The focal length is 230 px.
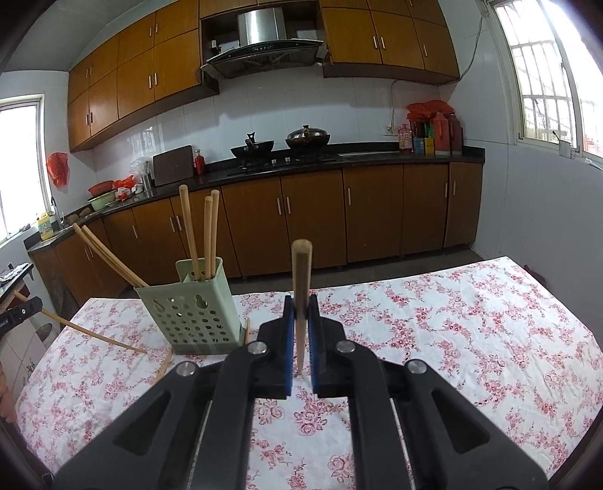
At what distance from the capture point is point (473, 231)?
154.0 cm

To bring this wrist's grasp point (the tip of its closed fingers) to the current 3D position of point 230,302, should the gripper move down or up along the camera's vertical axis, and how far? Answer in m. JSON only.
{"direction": "down", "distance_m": 0.045}

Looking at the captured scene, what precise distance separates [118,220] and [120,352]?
1.566 meters

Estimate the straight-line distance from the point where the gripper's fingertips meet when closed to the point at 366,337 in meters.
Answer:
0.249

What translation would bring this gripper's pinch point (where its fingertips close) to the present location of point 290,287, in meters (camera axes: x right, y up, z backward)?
(-0.073, -0.240, -1.417)

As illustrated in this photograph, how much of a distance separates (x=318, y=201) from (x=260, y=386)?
1.395 meters

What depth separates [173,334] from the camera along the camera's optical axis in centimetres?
30.4

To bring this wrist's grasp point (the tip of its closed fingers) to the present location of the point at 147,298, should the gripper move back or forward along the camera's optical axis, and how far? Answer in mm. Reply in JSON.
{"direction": "forward", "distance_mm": 136}

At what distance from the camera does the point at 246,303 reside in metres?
0.434

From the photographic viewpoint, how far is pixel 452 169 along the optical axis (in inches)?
51.97

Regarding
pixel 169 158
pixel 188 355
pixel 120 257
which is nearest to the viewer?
pixel 188 355

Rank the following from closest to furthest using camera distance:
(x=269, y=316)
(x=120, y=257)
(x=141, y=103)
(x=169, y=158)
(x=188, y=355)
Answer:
1. (x=188, y=355)
2. (x=269, y=316)
3. (x=141, y=103)
4. (x=120, y=257)
5. (x=169, y=158)

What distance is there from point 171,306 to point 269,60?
176.3cm

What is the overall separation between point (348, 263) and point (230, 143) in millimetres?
1375

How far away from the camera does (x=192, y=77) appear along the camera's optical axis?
3.869 ft

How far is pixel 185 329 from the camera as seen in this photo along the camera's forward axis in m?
0.299

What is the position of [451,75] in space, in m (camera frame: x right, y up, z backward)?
(1.220, 1.377, -1.183)

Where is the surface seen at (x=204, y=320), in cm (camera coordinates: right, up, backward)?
(-13.6, -10.6, -29.5)

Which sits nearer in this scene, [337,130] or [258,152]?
[258,152]

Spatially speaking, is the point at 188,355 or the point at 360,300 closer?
the point at 188,355

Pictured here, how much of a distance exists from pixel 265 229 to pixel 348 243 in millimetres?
566

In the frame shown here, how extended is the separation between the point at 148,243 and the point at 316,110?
5.554 ft

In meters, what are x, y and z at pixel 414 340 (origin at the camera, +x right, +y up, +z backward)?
(0.176, -0.146, -0.304)

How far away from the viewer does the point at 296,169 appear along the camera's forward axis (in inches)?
52.21

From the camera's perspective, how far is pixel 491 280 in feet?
1.264

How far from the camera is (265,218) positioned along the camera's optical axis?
144.8 cm

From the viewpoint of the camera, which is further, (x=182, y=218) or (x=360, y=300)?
(x=182, y=218)
